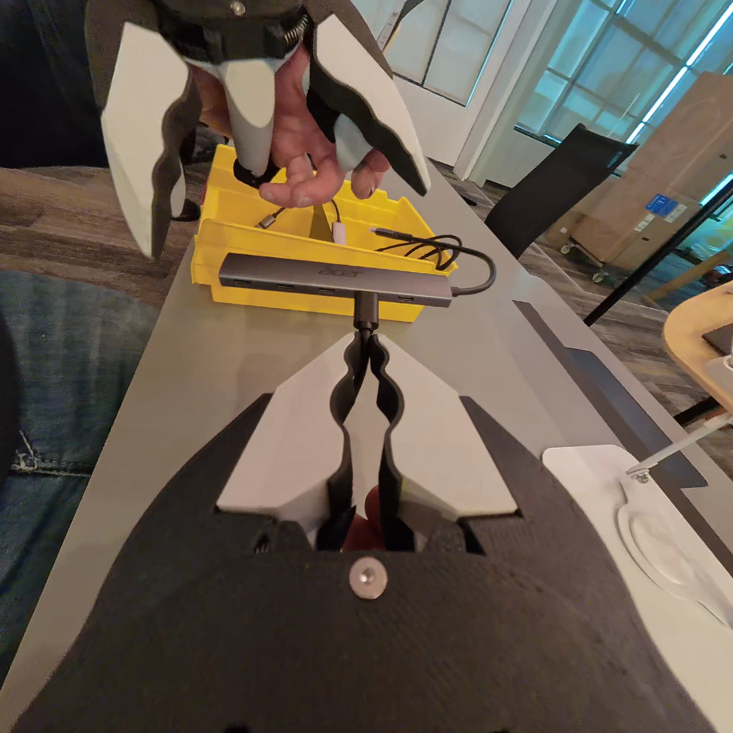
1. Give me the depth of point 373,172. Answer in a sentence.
It's roughly 0.198 m from the lens.
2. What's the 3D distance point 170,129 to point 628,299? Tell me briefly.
Roughly 4.359 m in a straight line.
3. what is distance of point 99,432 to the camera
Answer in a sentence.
I'd say 0.271 m.
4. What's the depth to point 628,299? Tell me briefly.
Looks like 3.315 m.
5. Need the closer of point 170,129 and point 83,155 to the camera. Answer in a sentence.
Point 170,129 is closer.
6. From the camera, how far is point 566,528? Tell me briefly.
Roughly 0.061 m.
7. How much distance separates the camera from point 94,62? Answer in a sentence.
It's about 0.124 m away.
